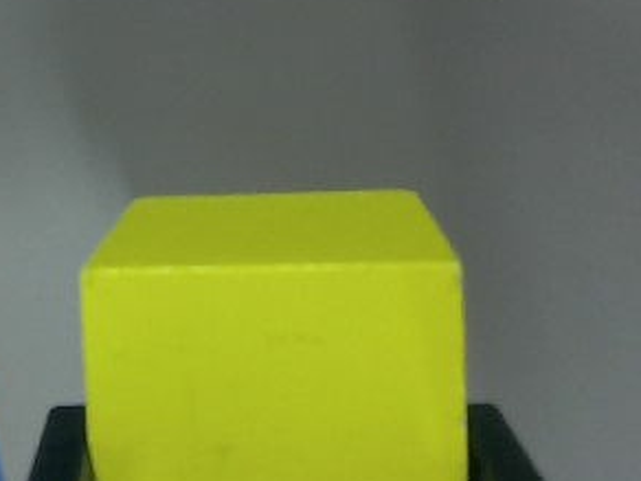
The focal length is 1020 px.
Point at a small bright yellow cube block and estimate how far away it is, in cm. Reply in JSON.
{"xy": [277, 337], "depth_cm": 13.1}
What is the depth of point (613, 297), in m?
0.251
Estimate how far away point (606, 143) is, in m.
0.247
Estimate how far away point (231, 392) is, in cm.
13.2
